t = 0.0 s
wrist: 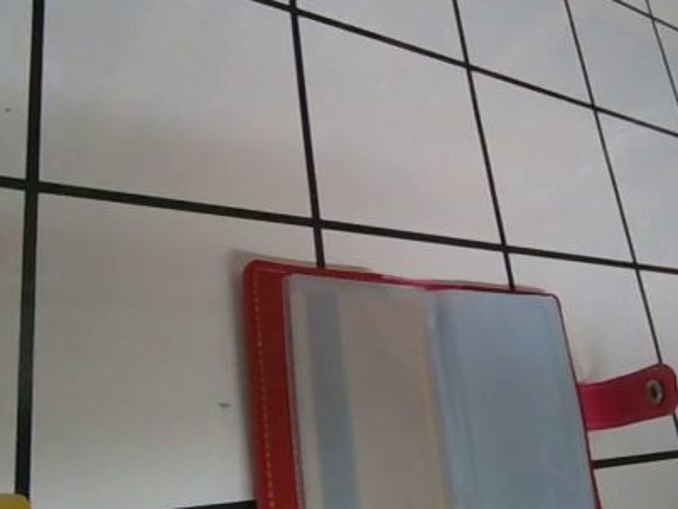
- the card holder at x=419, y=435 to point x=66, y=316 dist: 4.9 inches
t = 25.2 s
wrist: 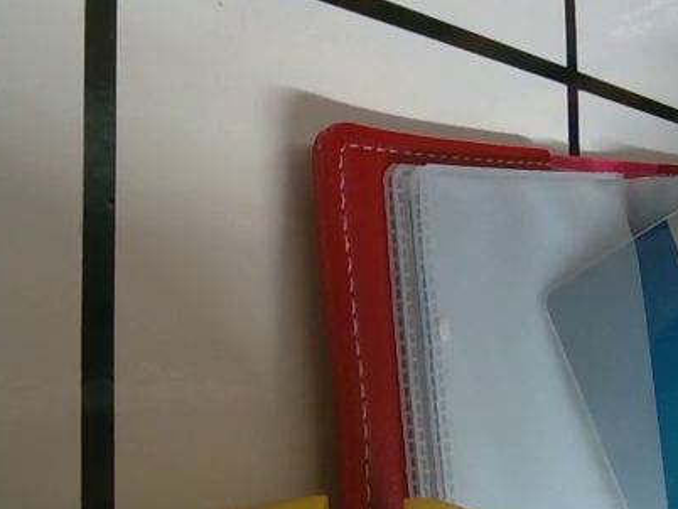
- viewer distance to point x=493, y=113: 5.0 inches
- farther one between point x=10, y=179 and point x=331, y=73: point x=331, y=73
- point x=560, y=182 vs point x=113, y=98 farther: point x=560, y=182
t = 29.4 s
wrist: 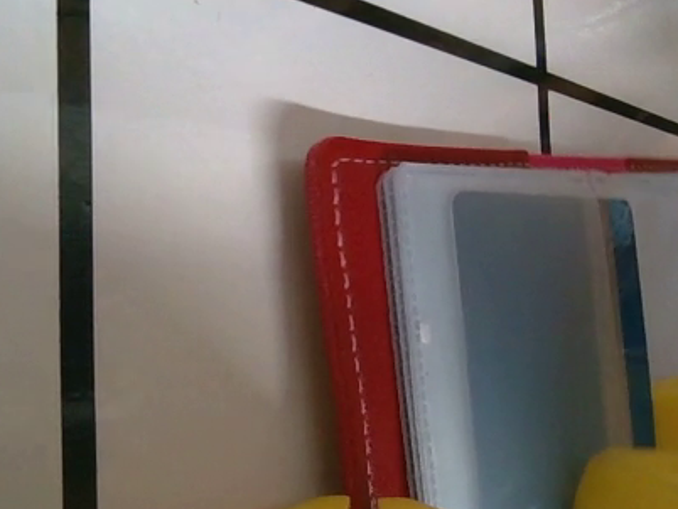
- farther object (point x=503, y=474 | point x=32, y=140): point x=503, y=474
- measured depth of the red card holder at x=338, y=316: 3.6 inches
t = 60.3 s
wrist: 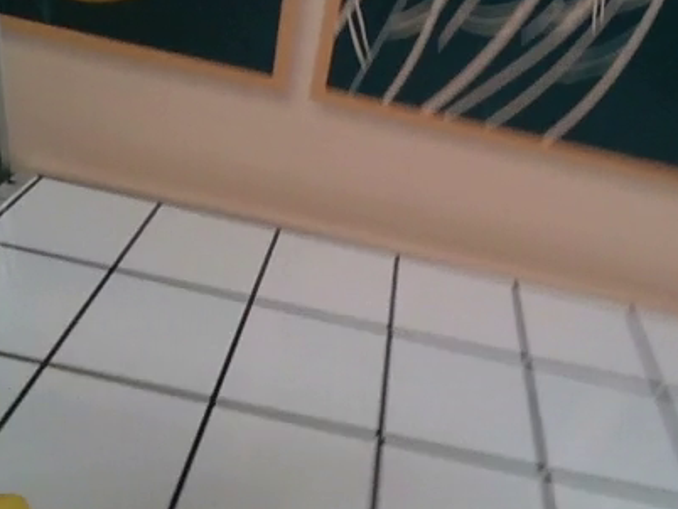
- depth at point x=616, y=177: 20.7 inches
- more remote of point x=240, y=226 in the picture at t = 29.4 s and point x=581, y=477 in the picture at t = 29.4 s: point x=581, y=477 in the picture at t = 29.4 s
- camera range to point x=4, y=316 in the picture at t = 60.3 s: 16.2 inches
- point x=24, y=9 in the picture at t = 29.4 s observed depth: 3.1 inches
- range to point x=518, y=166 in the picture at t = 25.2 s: 4.9 inches
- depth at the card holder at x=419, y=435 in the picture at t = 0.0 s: 9.2 inches
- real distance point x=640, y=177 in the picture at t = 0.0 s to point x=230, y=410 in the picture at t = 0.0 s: 11.7 inches
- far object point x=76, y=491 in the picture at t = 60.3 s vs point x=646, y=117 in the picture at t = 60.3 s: point x=646, y=117 in the picture at t = 60.3 s
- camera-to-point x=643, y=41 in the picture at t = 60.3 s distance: 18.6 inches
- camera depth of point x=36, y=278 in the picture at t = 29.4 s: 3.0 inches
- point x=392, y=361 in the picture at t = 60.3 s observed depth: 17.4 inches
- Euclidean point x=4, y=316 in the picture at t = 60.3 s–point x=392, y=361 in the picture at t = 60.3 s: 9.7 inches
